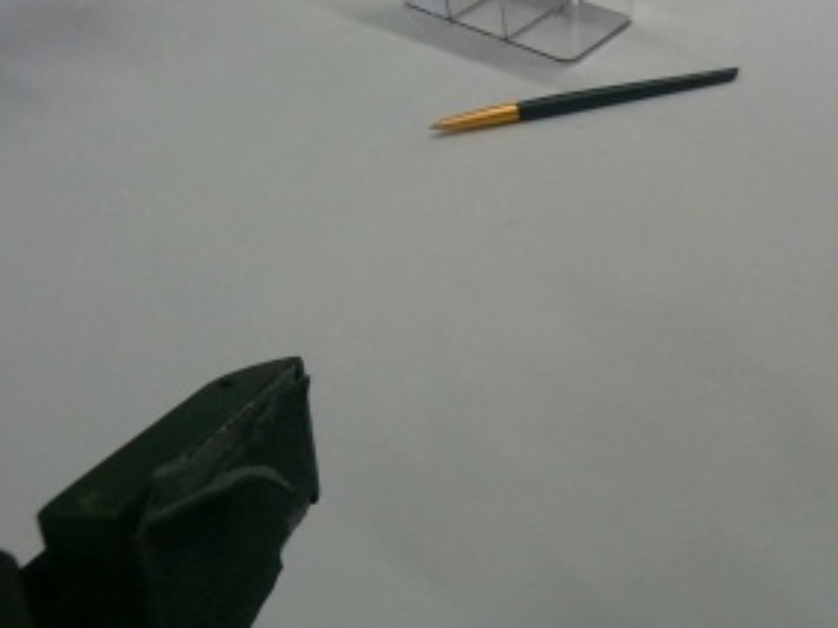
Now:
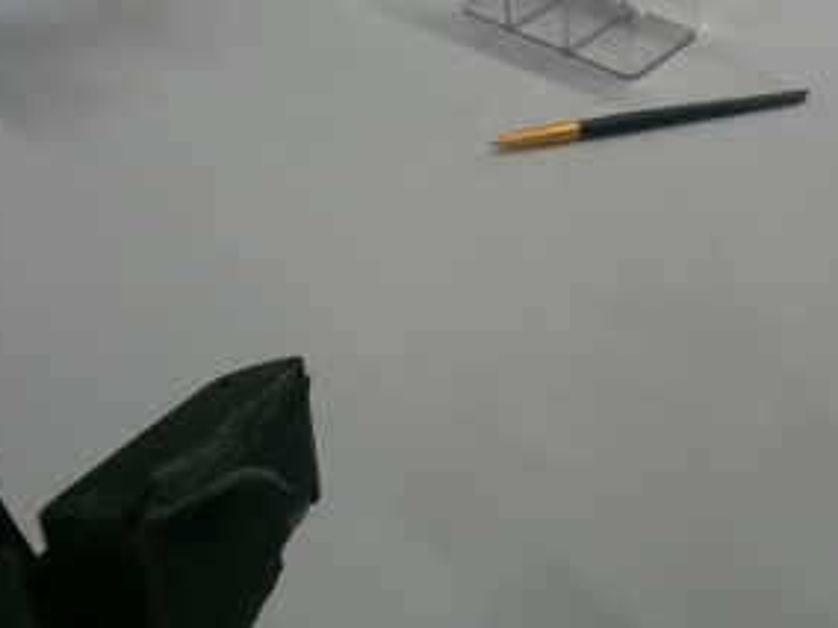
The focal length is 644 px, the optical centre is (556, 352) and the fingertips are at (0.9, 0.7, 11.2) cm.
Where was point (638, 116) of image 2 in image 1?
[574, 96]
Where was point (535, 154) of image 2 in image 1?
[476, 136]
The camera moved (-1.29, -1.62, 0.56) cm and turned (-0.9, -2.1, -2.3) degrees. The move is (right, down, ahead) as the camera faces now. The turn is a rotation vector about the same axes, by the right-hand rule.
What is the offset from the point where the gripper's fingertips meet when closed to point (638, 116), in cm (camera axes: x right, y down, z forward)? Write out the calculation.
Match in image 1: (574, 96)
Lens distortion: small
With the camera's turn undone = (574, 96) rotated by (0.9, 2.1, 2.3) degrees = (608, 85)
Shift in y = 85 - 116 = -31 px
Pixels from centre = 85 - 352 = -267 px
Depth = (focal length · move down - pixels from centre · move ahead) / shift = (644 · (-1.62) - (-267) · 0.56) / (-31) = (-1043.28 - (-149.52)) / (-31) = -893.76 / (-31) = 28.8 cm
Right of the camera = (x - centre x) · depth / focal length = (638 - 556) · 28.8 / 644 = 3.7 cm
Down from the camera = (y - centre y) · depth / focal length = (116 - 352) · 28.8 / 644 = -10.6 cm
From the fingertips = (right, down, depth) - fingertips = (3.7, -10.6, 28.8) - (0.9, 0.7, 11.2) = (2.8, -11.3, 17.6) cm
Between the fingers? no
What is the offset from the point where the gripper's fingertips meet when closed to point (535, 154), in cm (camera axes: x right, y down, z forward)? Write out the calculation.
Match in image 1: (476, 136)
Lens distortion: small
With the camera's turn undone = (476, 136) rotated by (0.9, 2.1, 2.3) degrees = (508, 123)
Shift in y = 123 - 154 = -31 px
Pixels from centre = 123 - 352 = -229 px
Depth = (focal length · move down - pixels from centre · move ahead) / shift = (644 · (-1.62) - (-229) · 0.56) / (-31) = (-1043.28 - (-128.24)) / (-31) = -915.04 / (-31) = 29.5 cm
Right of the camera = (x - centre x) · depth / focal length = (535 - 556) · 29.5 / 644 = -1.0 cm
Down from the camera = (y - centre y) · depth / focal length = (154 - 352) · 29.5 / 644 = -9.1 cm
From the fingertips = (right, down, depth) - fingertips = (-1.0, -9.1, 29.5) - (0.9, 0.7, 11.2) = (-1.9, -9.8, 18.3) cm
Between the fingers? no
